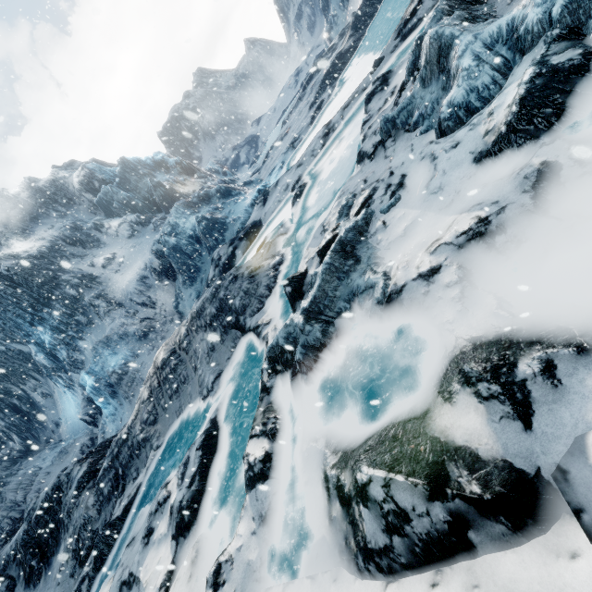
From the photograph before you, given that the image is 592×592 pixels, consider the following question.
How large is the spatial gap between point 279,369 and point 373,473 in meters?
3.81

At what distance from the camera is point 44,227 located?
38531 mm

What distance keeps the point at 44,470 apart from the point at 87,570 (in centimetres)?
2361

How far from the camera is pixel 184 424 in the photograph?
10789 millimetres

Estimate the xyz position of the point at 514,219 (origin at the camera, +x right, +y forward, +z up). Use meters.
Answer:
(2.75, 3.71, 0.96)

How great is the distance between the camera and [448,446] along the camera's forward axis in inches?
110

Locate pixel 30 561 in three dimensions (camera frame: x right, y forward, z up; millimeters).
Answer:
(-11961, 13359, -12003)

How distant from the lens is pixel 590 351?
244 cm

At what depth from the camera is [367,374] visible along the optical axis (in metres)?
4.84

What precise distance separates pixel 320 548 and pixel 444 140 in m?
7.03

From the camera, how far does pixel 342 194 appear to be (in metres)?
8.63

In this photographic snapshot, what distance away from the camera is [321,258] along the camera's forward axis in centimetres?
728

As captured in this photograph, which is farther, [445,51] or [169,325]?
[169,325]

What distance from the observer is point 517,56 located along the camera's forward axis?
16.2ft

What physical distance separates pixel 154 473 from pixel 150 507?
2.36 m

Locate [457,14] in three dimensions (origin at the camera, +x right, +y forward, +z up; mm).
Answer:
(3332, 6109, 5813)

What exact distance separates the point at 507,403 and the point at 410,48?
14.3m

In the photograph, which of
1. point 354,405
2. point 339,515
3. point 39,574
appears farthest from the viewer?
point 39,574

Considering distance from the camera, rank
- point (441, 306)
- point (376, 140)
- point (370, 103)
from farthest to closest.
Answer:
point (370, 103), point (376, 140), point (441, 306)

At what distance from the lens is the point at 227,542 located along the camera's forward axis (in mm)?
5348

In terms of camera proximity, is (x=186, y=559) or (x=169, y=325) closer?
(x=186, y=559)

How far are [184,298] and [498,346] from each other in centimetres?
2380
